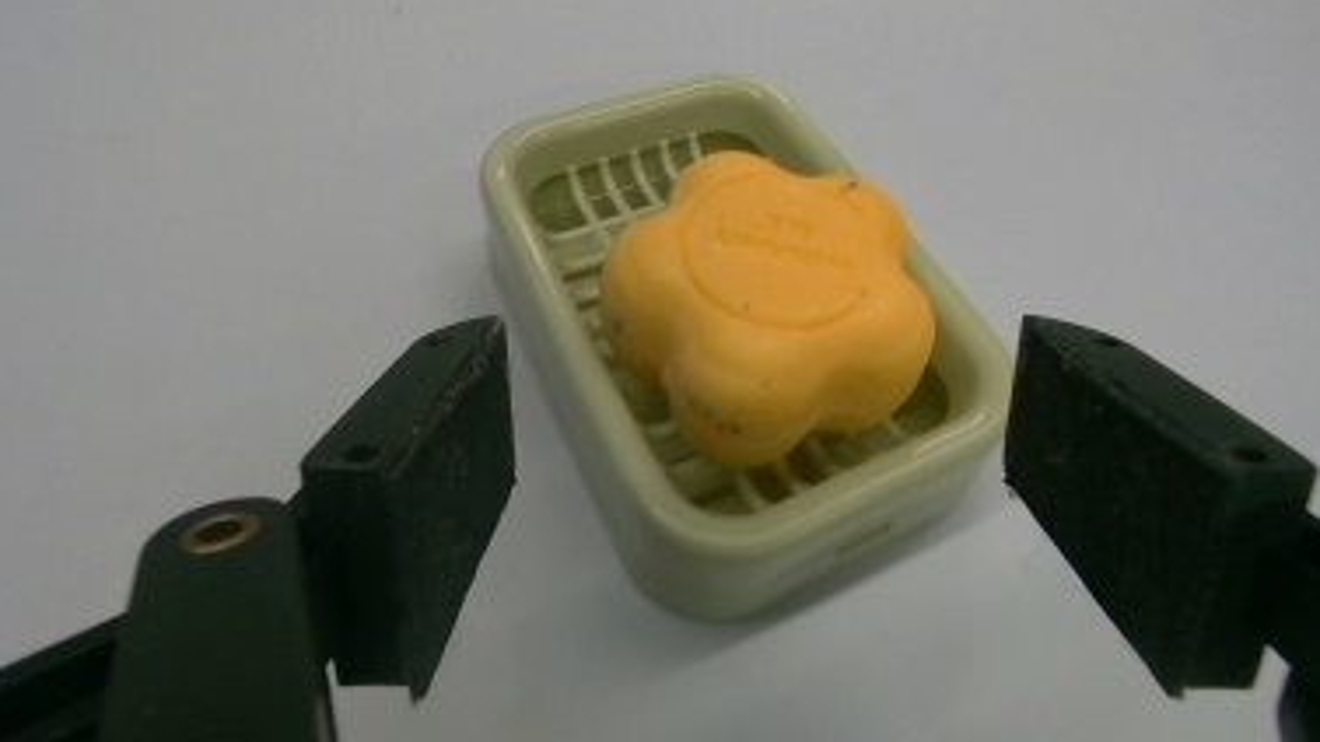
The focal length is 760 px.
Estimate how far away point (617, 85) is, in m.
0.249
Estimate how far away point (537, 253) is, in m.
0.163
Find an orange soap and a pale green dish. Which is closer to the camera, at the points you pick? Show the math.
Orange soap: pixel (768, 302), depth ≈ 14.3 cm
Pale green dish: pixel (572, 155), depth ≈ 19.2 cm
Depths: 14.3 < 19.2
Answer: orange soap
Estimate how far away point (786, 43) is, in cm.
26.9
